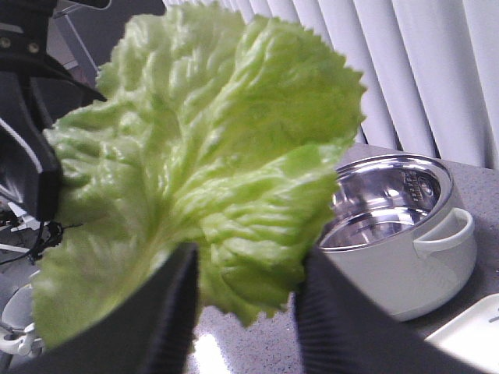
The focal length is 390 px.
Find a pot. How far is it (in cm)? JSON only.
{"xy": [399, 238], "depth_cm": 43.4}
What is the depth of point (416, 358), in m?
0.063
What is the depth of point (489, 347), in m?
0.420
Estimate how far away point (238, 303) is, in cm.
11.4
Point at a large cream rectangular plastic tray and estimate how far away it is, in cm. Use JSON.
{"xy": [468, 338], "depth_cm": 43.8}
